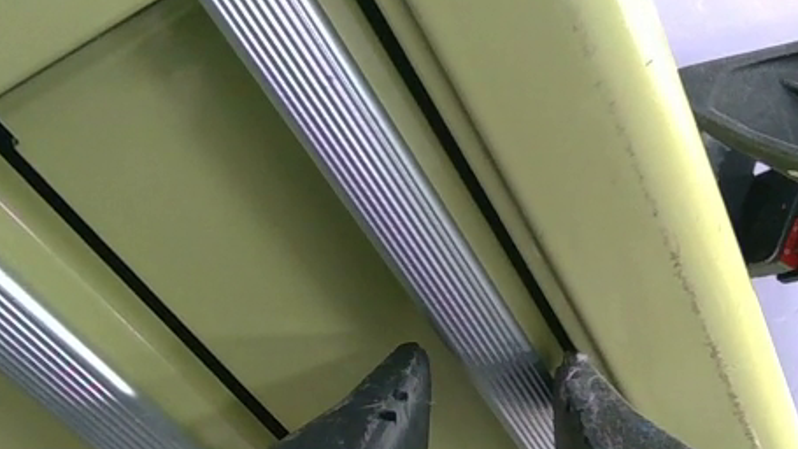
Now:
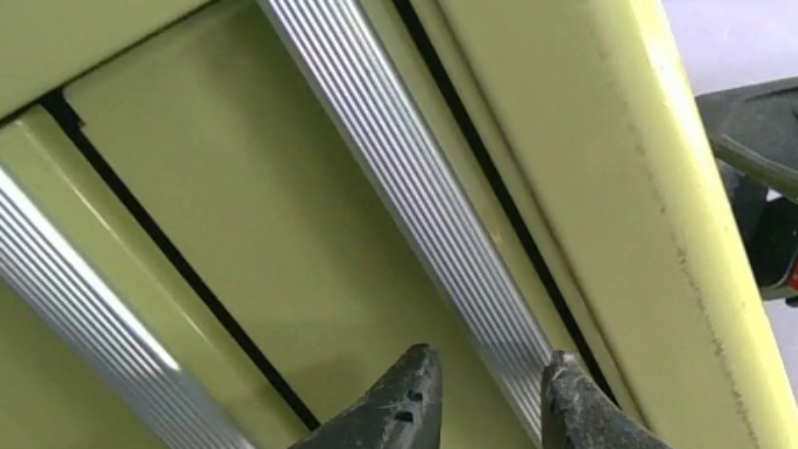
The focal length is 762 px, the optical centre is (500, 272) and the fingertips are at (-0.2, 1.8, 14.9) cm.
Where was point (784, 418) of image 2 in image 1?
[780, 415]
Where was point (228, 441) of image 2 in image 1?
out of view
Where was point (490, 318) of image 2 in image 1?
[466, 322]
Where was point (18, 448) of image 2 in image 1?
out of view
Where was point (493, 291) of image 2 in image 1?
[468, 293]
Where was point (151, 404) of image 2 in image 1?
[103, 430]
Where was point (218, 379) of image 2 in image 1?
[177, 399]
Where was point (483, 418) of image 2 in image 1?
[468, 425]
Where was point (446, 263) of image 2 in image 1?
[416, 267]
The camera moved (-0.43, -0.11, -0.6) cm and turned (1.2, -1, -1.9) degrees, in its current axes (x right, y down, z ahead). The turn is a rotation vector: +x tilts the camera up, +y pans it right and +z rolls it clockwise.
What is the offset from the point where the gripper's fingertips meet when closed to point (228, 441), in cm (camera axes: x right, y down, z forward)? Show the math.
Same point in image 1: out of view, so can't triangulate
Depth ≈ 14.1 cm
Right of the camera = (x - centre x) * depth / focal length = (228 - 500) * 14.1 / 762 = -5.0 cm
Down from the camera = (y - centre y) * depth / focal length = (441 - 272) * 14.1 / 762 = 3.1 cm
Offset = (right, down, depth) - fingertips = (-5.0, 3.1, 14.1) - (-0.2, 1.8, 14.9) = (-4.8, 1.3, -0.8) cm
Between the fingers? maybe
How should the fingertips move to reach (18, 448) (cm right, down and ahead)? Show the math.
Same point in image 1: out of view, so can't triangulate
Depth ≈ 13.9 cm
Right of the camera = (x - centre x) * depth / focal length = (18 - 500) * 13.9 / 762 = -8.8 cm
Down from the camera = (y - centre y) * depth / focal length = (448 - 272) * 13.9 / 762 = 3.2 cm
Offset = (right, down, depth) - fingertips = (-8.8, 3.2, 13.9) - (-0.2, 1.8, 14.9) = (-8.6, 1.4, -1.0) cm
Between the fingers? no
